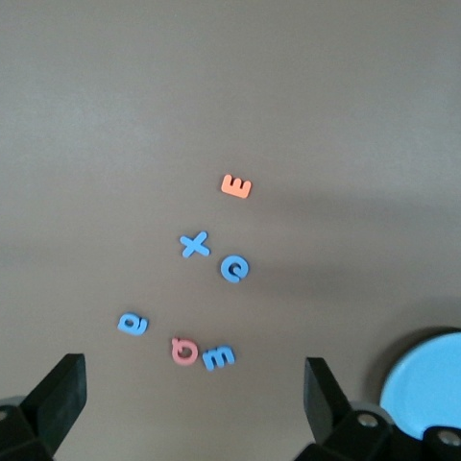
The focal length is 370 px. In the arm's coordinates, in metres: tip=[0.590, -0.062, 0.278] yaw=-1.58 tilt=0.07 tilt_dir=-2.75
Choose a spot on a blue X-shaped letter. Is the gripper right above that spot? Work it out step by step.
Blue X-shaped letter: pixel (193, 245)
Where the gripper would land: (203, 250)
Offset right in the image ≈ -0.012 m
Offset up in the image ≈ 0.007 m
Image right, in the arm's axes = (cos(yaw), sin(yaw)) = (cos(-1.58), sin(-1.58)) = (-0.009, -1.000)
Image up, in the arm's axes = (-sin(yaw), cos(yaw)) = (1.000, -0.009)
Move = offset right × image right + offset up × image up = -0.012 × (-0.009, -1.000) + 0.007 × (1.000, -0.009) = (0.007, 0.012) m
Target = tip + move = (0.590, -0.062) + (0.007, 0.012) = (0.597, -0.050) m
Distance to move = √(0.007² + 0.012²) = 0.014 m
Lined up (within 0.02 m)? 0.014 < 0.02, so yes
